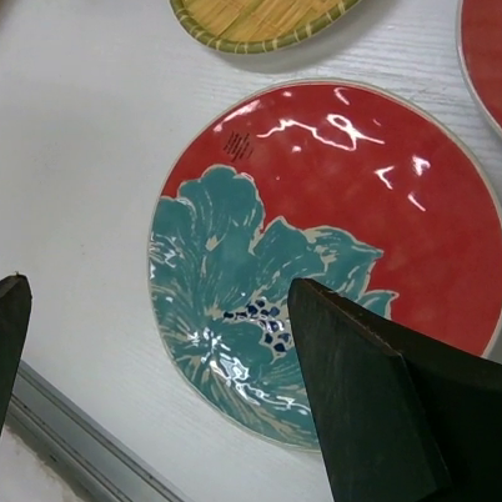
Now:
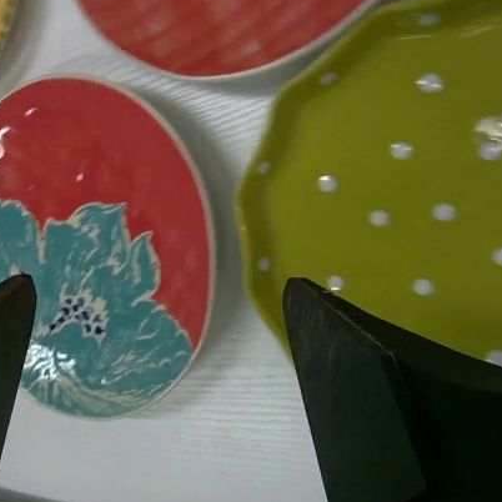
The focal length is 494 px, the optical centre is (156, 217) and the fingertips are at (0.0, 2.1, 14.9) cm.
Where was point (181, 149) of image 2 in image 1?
out of view
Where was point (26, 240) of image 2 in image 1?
[243, 222]
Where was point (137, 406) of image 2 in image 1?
[296, 444]
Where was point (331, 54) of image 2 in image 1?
out of view
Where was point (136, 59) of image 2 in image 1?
[499, 128]
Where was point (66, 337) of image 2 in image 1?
[239, 333]
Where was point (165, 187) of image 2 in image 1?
[446, 266]
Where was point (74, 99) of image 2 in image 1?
[388, 124]
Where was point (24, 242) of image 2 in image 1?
[239, 223]
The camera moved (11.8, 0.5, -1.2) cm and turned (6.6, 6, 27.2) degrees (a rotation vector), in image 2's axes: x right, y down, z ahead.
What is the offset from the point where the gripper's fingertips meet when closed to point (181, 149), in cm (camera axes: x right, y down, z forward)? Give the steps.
In image 1: out of view, so can't triangulate
Depth ≈ 25.1 cm
Right of the camera = (x - centre x) * depth / focal length = (181 - 156) * 25.1 / 494 = 1.3 cm
Down from the camera = (y - centre y) * depth / focal length = (149 - 217) * 25.1 / 494 = -3.5 cm
Offset = (right, down, depth) - fingertips = (1.3, -3.5, 25.1) - (0.0, 2.1, 14.9) = (1.3, -5.6, 10.2) cm
Between the fingers? no
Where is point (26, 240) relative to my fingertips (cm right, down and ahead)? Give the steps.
In image 1: (243, 222)
Lens distortion: small
Without the rotation = (243, 222) rotated by (-6.6, -6, -27.2) degrees = (198, 249)
Parallax in x = 198 - 26 = 172 px
Pixels from centre = 198 - 156 = 42 px
Depth = (focal length * move right - pixels from centre * move ahead) / parallax = (494 * 11.8 - 42 * (-1.2)) / 172 = (5829.2 - (-50.4)) / 172 = 5879.6 / 172 = 34.2 cm
Right of the camera = (x - centre x) * depth / focal length = (26 - 156) * 34.2 / 494 = -9.0 cm
Down from the camera = (y - centre y) * depth / focal length = (240 - 217) * 34.2 / 494 = 1.6 cm
Offset = (right, down, depth) - fingertips = (-9.0, 1.6, 34.2) - (0.0, 2.1, 14.9) = (-9.0, -0.5, 19.3) cm
Between the fingers? no
